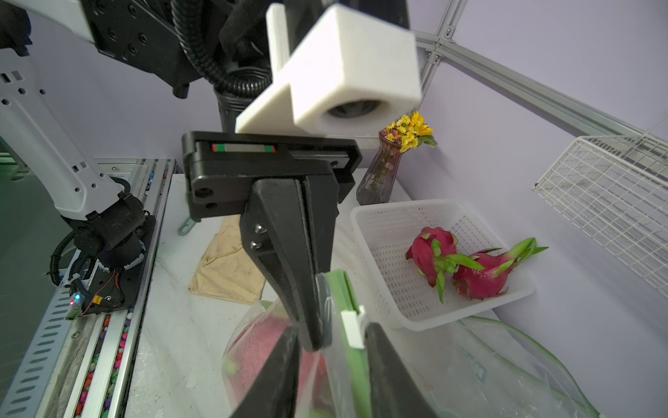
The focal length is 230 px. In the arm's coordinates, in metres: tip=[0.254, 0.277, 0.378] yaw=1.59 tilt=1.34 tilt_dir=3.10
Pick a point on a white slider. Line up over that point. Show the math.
White slider: at (351, 327)
Where the gripper would land: (331, 338)
Gap right in the image: about 0.006 m
Gap up in the image: about 0.002 m
Image right, in the arm's axes = (cos(yaw), sin(yaw)) = (cos(1.59), sin(1.59)) = (-0.019, 1.000)
Image up, in the arm's axes = (-sin(yaw), cos(yaw)) = (-1.000, -0.019)
Move = gap right * image right + gap up * image up = 0.006 * (-0.019, 1.000) + 0.002 * (-1.000, -0.019) = (-0.002, 0.006) m
New position = tip + move = (0.254, 0.277) + (-0.002, 0.006) = (0.252, 0.283) m
Distance to move = sqrt((-0.002)^2 + 0.006^2) = 0.006 m
Lined up already (within 0.02 m)? 0.006 < 0.02, so yes
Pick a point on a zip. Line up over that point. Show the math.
Zip: at (342, 289)
Where the gripper would land: (331, 338)
Gap right in the image: about 0.002 m
Gap up in the image: about 0.016 m
Image right, in the arm's axes = (cos(yaw), sin(yaw)) = (cos(1.59), sin(1.59)) = (-0.019, 1.000)
Image up, in the arm's axes = (-sin(yaw), cos(yaw)) = (-1.000, -0.019)
Move = gap right * image right + gap up * image up = 0.002 * (-0.019, 1.000) + 0.016 * (-1.000, -0.019) = (-0.016, 0.002) m
New position = tip + move = (0.254, 0.277) + (-0.016, 0.002) = (0.238, 0.279) m
Distance to move = sqrt((-0.016)^2 + 0.002^2) = 0.016 m
Lined up already (within 0.02 m)? 0.016 < 0.02, so yes
